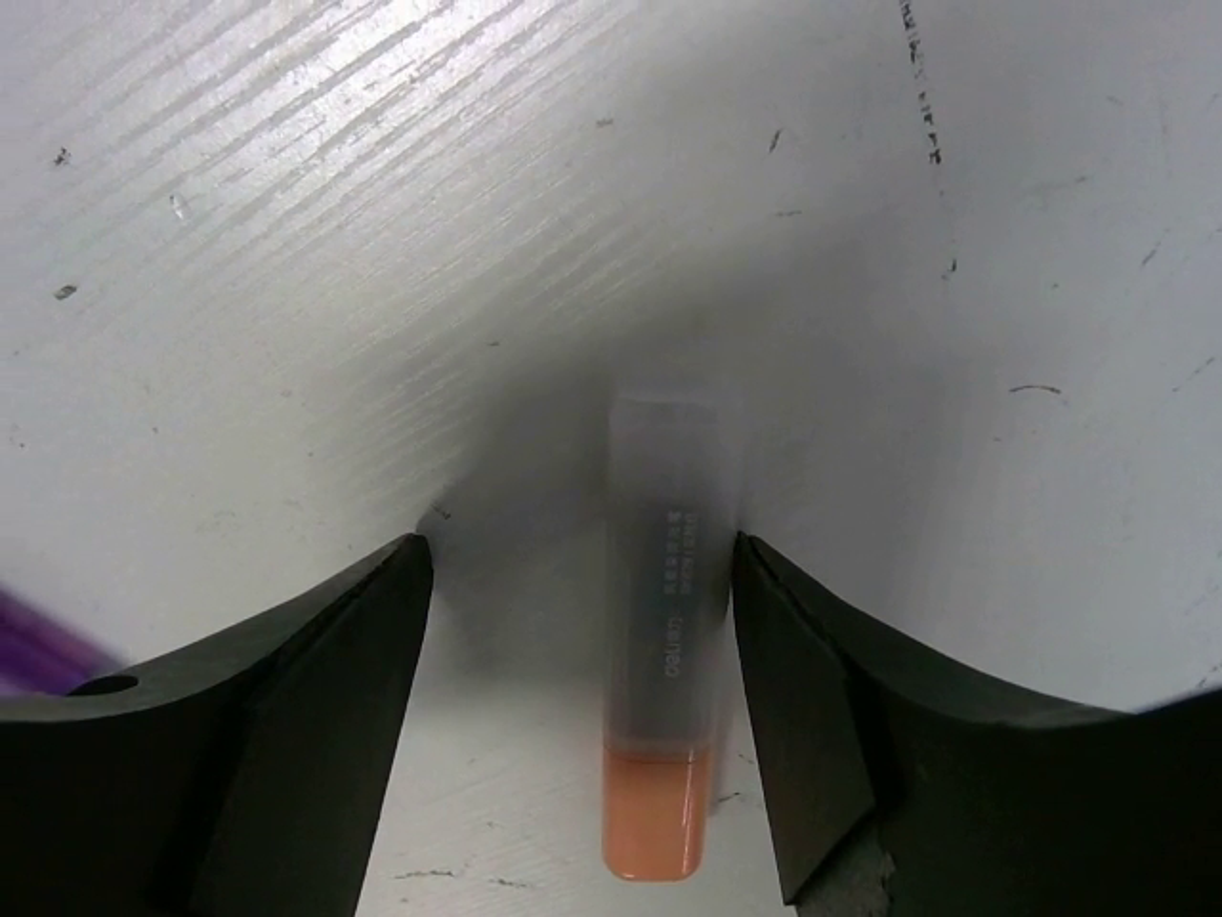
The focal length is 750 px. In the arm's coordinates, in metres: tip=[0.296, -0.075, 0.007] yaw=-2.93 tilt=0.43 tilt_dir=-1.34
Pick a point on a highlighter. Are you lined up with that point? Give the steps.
Highlighter: at (673, 469)
Going straight down, the gripper lands at: (580, 552)
Error right in the picture ~ 0.017 m
Error up in the picture ~ 0.023 m
Picture right, in the arm's axes = (cos(yaw), sin(yaw)) = (cos(-2.93), sin(-2.93)) = (-0.978, -0.210)
Picture up, in the arm's axes = (-sin(yaw), cos(yaw)) = (0.210, -0.978)
Move = error right * picture right + error up * picture up = 0.017 * (-0.978, -0.210) + 0.023 * (0.210, -0.978) = (-0.012, -0.026) m
Goal = tip + move = (0.296, -0.075) + (-0.012, -0.026) = (0.284, -0.101) m
Length of the move = sqrt((-0.012)**2 + (-0.026)**2) = 0.029 m
Lined up (within 0.02 m)? 0.029 >= 0.02, so no
